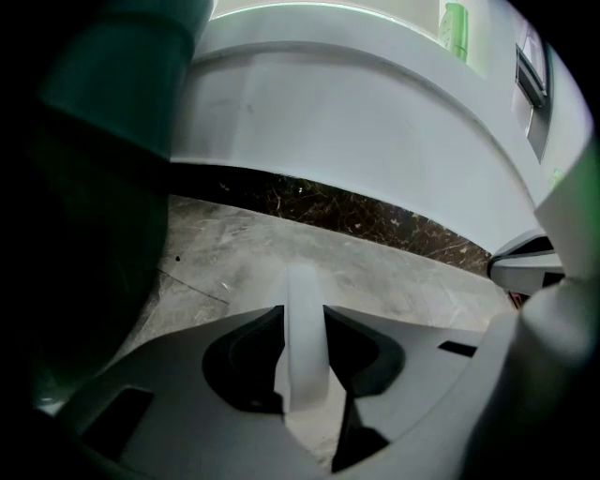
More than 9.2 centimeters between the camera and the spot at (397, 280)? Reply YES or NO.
YES
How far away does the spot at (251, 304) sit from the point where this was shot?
Approx. 15.8 centimeters
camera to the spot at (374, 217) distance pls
Approx. 26.9 centimeters
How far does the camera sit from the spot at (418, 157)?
Approx. 19.0 centimeters
